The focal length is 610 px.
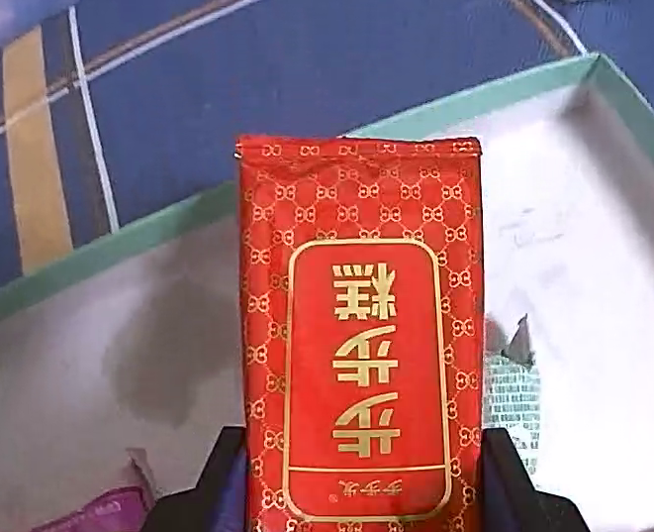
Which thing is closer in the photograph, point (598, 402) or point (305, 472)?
point (305, 472)

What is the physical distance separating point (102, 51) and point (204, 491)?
249mm

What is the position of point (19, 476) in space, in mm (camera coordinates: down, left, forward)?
(77, 115, 195)

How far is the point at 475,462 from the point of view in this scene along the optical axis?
109 mm

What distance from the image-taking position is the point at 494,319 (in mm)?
190

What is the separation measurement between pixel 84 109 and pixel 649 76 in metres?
0.251

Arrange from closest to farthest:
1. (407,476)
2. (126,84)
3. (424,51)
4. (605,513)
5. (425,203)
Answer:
(407,476) < (425,203) < (605,513) < (424,51) < (126,84)

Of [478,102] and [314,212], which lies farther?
[478,102]

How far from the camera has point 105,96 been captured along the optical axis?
10.33 inches

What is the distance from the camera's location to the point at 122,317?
212 mm

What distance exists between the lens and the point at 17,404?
0.206 metres

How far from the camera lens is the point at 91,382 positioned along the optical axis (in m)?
0.205

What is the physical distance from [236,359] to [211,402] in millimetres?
17

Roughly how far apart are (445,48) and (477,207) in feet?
0.429

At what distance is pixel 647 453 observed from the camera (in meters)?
0.164

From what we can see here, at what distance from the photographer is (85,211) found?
238mm

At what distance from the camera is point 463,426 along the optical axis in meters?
0.113

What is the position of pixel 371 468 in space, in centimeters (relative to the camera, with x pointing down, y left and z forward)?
(3.8, -0.8, 11.1)

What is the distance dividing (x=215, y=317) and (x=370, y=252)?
0.300 feet

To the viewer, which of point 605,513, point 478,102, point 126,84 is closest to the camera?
point 605,513

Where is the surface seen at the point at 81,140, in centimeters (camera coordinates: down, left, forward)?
(-5.7, 11.1, 25.4)

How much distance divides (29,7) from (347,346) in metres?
0.285

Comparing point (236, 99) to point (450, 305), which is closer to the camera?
point (450, 305)
